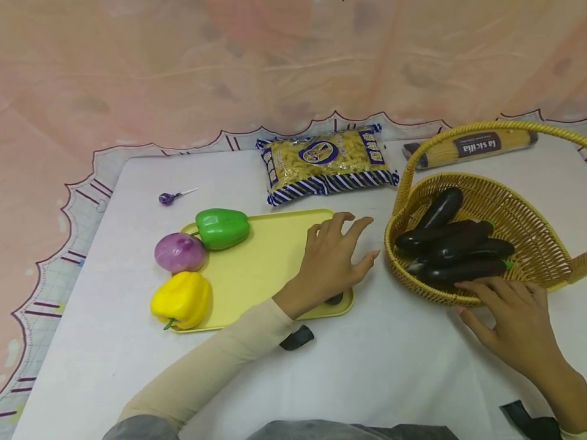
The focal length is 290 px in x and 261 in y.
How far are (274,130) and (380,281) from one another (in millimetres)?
400

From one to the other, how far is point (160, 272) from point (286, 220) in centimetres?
24.8

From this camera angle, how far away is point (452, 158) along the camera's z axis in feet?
1.90

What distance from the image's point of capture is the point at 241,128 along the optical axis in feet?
2.06

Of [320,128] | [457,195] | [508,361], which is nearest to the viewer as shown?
[508,361]

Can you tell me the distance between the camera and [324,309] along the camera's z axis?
0.47 metres

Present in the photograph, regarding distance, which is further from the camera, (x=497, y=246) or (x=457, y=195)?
(x=457, y=195)

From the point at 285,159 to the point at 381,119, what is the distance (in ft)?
0.77

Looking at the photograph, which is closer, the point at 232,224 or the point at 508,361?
the point at 508,361

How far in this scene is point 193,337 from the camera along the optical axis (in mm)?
477

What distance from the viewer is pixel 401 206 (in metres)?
0.45

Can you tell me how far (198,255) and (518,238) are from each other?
1.786 ft

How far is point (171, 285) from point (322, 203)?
11.86 inches

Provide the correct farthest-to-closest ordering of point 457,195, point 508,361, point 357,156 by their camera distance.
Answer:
1. point 357,156
2. point 457,195
3. point 508,361

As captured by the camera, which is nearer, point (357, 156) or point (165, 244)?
point (165, 244)

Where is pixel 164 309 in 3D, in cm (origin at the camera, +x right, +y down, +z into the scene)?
(-18.4, 14.1, 43.6)

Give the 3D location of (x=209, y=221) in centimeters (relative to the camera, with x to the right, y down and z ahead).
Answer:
(-14.1, 0.3, 51.2)

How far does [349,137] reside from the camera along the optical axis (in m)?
0.60

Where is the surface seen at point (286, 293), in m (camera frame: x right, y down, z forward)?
(-0.008, 0.104, 0.377)

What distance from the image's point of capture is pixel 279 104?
0.56 m

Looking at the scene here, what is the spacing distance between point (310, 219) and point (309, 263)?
0.597 ft

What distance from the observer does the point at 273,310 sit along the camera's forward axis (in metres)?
0.36

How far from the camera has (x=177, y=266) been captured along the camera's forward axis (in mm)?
497
